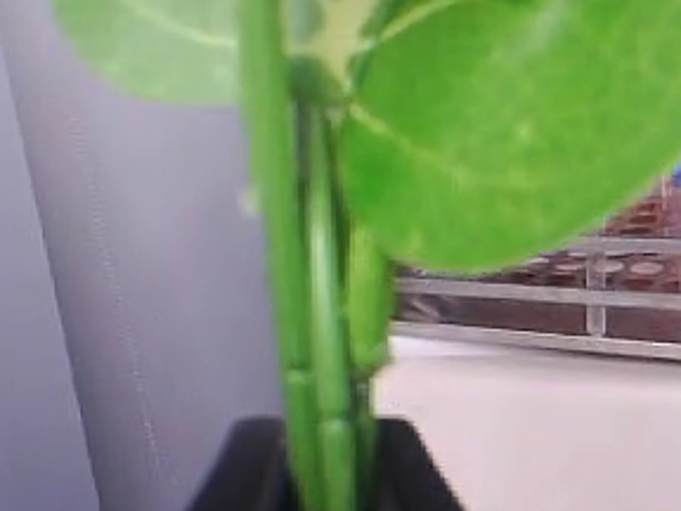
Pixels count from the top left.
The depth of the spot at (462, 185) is 11 centimetres.
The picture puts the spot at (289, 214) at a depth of 10 centimetres.
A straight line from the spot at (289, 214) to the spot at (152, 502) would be 121 centimetres long.
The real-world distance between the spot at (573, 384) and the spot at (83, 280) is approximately 56 centimetres.
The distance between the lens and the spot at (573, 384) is 79 centimetres.
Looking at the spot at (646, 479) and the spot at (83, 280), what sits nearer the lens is the spot at (646, 479).
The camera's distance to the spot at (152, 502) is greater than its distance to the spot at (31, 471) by 25 centimetres.
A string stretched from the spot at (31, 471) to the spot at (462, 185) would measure 97 centimetres.
